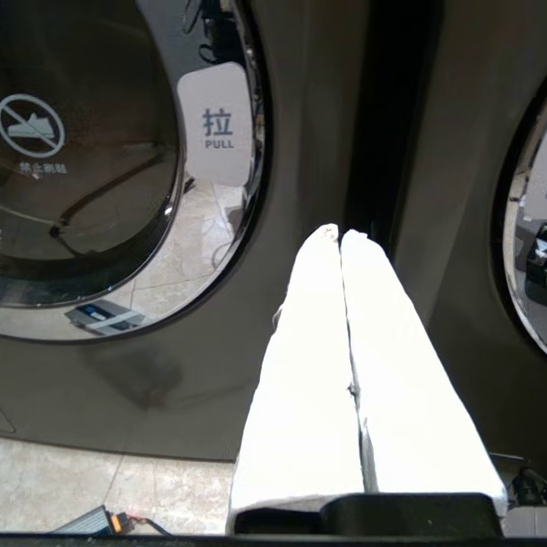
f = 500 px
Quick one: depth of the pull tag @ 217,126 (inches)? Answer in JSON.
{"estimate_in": 15.1}
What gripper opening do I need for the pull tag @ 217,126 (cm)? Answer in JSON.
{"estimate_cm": 5.3}
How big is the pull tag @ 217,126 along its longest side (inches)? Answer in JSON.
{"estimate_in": 3.7}
